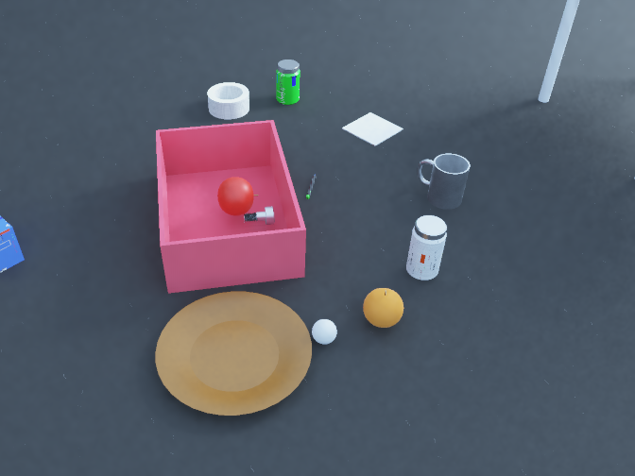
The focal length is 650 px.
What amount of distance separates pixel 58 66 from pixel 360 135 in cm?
92.8

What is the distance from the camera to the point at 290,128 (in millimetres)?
1635

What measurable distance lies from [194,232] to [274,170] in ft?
0.817

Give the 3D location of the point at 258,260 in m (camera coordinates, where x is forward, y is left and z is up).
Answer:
(1.186, 0.109, -0.041)

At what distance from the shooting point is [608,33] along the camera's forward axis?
6.939 ft

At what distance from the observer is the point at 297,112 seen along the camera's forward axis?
169.4cm

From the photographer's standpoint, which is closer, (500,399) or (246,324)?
(500,399)

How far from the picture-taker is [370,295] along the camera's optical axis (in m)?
1.133

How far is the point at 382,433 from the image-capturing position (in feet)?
3.261

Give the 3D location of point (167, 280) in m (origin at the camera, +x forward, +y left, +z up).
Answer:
(1.174, 0.275, -0.079)

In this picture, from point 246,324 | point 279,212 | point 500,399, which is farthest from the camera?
point 279,212

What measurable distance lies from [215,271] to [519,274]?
58.3 centimetres

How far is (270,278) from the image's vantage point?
4.015ft

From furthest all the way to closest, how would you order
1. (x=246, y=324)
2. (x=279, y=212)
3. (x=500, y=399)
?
(x=279, y=212), (x=246, y=324), (x=500, y=399)

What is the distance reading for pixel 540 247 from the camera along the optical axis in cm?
132.9

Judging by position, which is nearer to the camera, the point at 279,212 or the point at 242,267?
the point at 242,267

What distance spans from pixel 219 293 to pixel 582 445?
640 millimetres

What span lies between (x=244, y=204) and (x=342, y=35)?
98.6 cm

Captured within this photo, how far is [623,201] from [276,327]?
84.3cm

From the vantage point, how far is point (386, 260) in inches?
50.58

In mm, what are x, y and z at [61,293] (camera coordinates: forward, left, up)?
(1184, 478, -103)

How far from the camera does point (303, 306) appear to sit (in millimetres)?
1184
